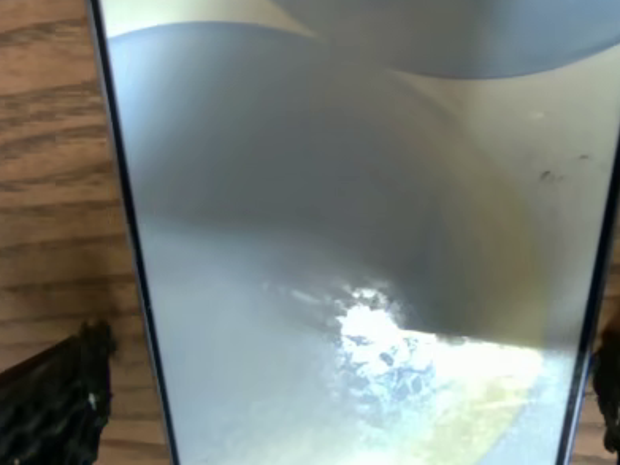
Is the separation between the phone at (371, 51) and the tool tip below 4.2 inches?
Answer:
Yep
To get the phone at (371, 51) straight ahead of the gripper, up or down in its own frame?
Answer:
Up
